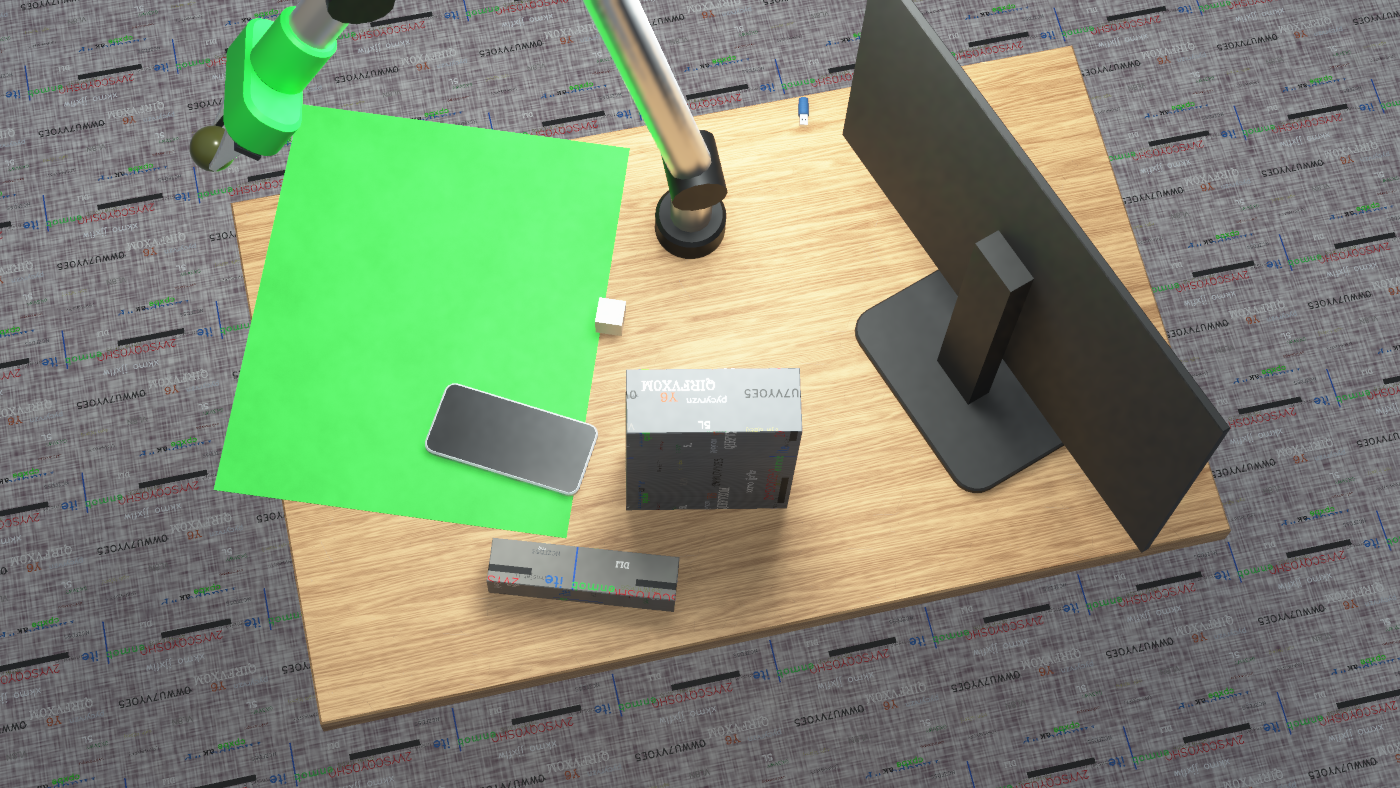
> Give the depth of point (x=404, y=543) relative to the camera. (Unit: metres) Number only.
2.23
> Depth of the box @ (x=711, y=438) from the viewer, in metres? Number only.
2.07
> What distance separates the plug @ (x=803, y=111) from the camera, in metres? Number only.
2.40
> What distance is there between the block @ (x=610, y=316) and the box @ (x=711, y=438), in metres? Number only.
0.27
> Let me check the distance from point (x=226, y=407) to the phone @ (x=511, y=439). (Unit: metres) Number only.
1.08
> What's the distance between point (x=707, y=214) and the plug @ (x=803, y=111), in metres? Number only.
0.18
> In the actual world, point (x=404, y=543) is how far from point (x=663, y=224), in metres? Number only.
0.41
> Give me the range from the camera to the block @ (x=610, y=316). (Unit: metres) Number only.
2.29
